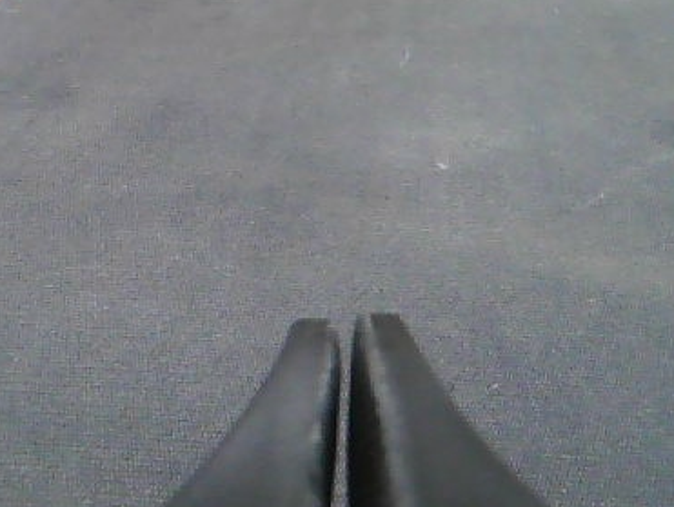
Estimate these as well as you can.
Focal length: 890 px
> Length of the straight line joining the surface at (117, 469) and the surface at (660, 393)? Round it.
20 centimetres
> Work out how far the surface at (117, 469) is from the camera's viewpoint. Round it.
32 centimetres
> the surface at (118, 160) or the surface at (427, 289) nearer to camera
the surface at (427, 289)
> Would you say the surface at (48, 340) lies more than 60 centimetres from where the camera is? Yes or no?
no
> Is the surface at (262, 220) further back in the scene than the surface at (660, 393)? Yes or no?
yes
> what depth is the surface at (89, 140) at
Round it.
53 centimetres
